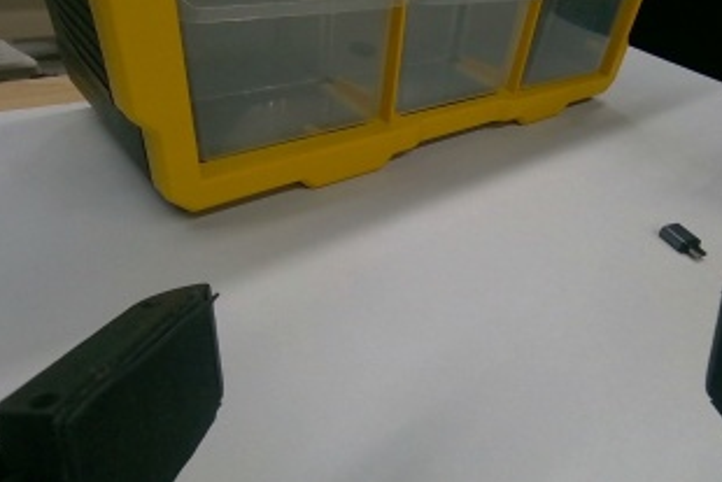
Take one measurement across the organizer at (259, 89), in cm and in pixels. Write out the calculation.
Physical size ≈ 34.3 cm
Opposite edges: (91, 101), (576, 101)
Apparent size = 576 - 91 = 485 px
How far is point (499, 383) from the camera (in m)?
0.200
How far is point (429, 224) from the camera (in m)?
0.274
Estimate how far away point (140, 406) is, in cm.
6.7
